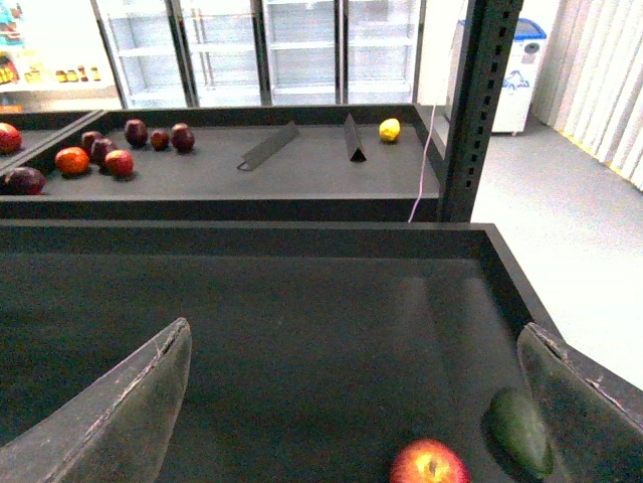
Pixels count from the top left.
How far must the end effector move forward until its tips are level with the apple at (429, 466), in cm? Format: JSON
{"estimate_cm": 16.3}
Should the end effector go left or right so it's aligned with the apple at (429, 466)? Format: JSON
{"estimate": "right"}
